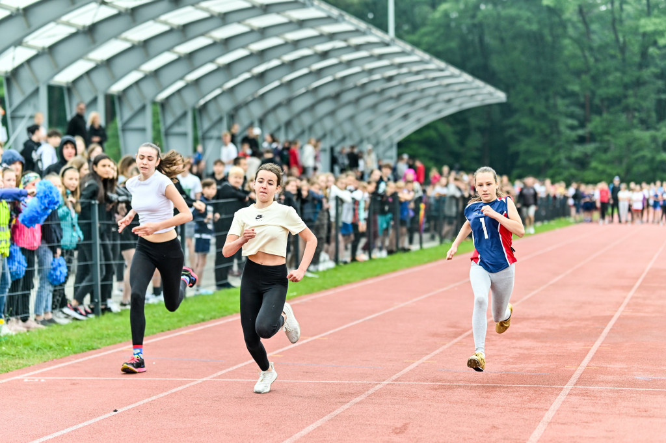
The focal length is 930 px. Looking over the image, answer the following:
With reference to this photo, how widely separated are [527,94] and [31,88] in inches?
2254

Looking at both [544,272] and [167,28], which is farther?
[167,28]

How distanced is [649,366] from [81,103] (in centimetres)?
1286

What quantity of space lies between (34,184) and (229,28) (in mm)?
15699

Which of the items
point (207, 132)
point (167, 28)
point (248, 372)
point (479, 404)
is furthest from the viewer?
point (207, 132)

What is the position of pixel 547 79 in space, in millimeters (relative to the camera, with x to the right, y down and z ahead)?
(17083, -11320, 73938)

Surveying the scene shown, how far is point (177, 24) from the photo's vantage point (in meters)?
23.9

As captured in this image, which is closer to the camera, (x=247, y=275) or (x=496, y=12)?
(x=247, y=275)

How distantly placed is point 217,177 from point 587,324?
773cm

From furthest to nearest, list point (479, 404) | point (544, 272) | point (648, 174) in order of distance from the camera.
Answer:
1. point (648, 174)
2. point (544, 272)
3. point (479, 404)

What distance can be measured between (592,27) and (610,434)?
7051cm

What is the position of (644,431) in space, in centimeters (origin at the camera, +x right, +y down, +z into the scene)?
(199, 134, 593)

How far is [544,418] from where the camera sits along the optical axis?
635 centimetres

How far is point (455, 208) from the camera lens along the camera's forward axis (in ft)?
92.7

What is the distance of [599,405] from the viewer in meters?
6.73

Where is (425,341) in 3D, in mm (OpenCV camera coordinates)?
(1010, 1321, 10211)

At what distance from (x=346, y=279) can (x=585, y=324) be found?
6.35 metres

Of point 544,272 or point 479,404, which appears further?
point 544,272

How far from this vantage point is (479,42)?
75875 mm

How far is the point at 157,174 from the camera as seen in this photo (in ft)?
27.6

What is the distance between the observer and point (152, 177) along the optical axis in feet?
27.4

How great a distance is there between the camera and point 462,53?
250 ft

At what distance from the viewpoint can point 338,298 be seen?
1452 centimetres
